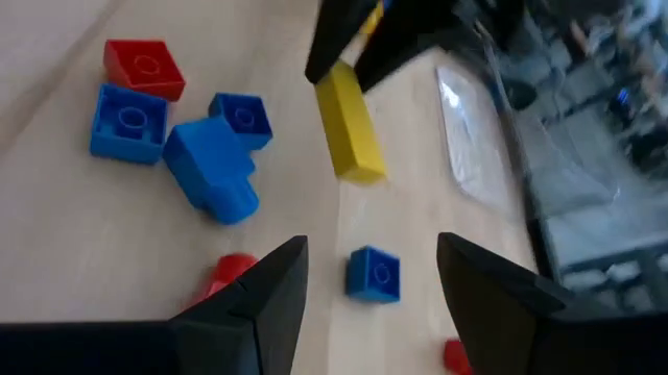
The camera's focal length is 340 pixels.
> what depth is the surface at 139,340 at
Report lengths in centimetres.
3.6 cm.
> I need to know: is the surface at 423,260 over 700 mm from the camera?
No.
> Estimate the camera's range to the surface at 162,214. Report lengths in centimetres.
18.2 cm.
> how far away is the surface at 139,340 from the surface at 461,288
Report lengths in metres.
0.070 m.
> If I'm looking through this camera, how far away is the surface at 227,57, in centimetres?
25.5 cm.
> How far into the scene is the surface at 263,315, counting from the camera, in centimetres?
6.1 cm.
